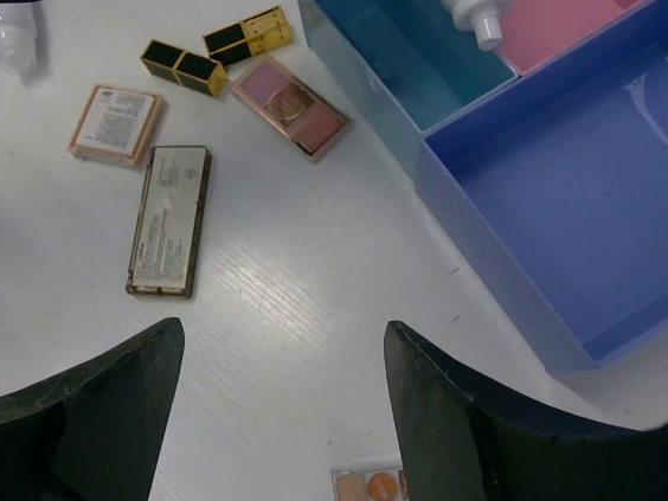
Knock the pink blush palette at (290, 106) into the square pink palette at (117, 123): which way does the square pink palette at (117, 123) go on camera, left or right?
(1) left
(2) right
1

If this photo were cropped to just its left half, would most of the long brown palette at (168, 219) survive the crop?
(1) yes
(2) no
1

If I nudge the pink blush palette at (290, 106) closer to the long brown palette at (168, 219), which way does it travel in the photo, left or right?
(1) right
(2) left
2

